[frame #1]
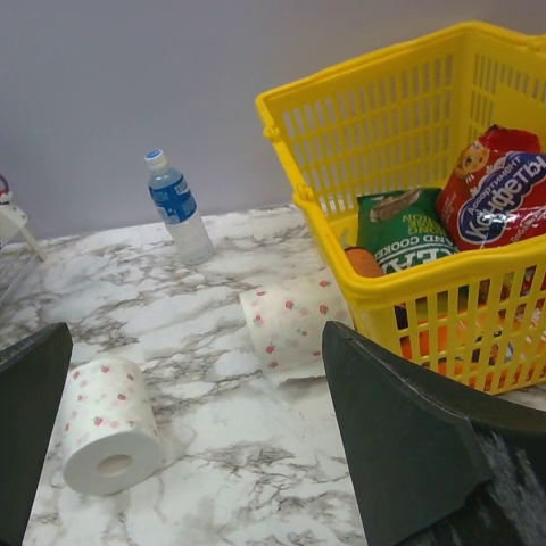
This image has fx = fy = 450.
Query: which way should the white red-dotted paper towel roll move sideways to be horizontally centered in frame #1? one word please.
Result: Right
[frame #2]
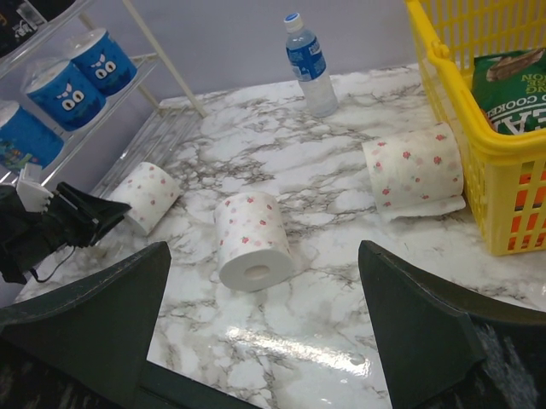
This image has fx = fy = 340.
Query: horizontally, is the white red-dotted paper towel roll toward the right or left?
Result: Left
